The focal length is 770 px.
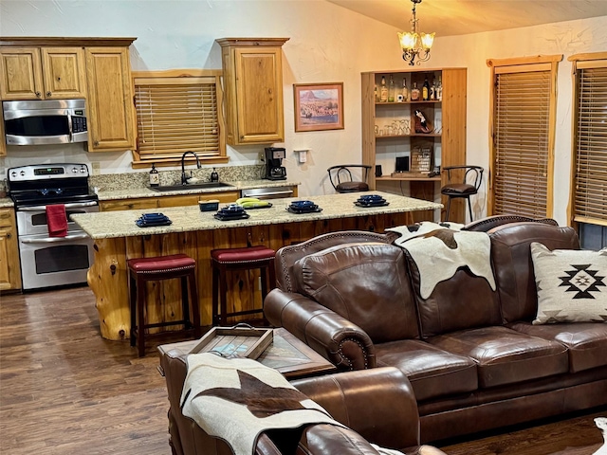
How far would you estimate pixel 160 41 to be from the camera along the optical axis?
7867 mm

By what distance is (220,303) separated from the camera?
5703 millimetres

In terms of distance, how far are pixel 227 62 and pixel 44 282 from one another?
2.88 m

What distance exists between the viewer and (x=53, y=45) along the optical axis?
7129 mm

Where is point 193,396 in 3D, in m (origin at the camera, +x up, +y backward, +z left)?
(-0.51, -2.32, 0.33)

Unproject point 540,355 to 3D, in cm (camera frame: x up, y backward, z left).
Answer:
(-64, -383, -119)

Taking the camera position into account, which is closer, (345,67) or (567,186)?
(567,186)

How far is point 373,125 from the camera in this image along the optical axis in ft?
28.6

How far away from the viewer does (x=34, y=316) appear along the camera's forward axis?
6.38 m

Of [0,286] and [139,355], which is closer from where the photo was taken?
[139,355]

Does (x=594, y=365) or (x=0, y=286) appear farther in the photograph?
(x=0, y=286)

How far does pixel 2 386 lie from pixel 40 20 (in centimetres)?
402

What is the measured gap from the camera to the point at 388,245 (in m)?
4.27

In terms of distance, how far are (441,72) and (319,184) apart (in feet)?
6.08

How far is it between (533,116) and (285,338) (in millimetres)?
4990

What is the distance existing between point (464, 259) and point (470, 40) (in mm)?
4706

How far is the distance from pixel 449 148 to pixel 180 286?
4.04 m

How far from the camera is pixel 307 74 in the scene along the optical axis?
861 centimetres

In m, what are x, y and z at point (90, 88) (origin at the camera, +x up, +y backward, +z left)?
(1.33, -7.32, 2.04)

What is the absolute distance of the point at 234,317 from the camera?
5902 mm

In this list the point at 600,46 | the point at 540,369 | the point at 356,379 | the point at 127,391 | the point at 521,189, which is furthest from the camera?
the point at 521,189

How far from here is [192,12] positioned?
7.99 metres

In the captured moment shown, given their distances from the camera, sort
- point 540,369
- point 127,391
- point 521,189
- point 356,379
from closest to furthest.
1. point 356,379
2. point 540,369
3. point 127,391
4. point 521,189
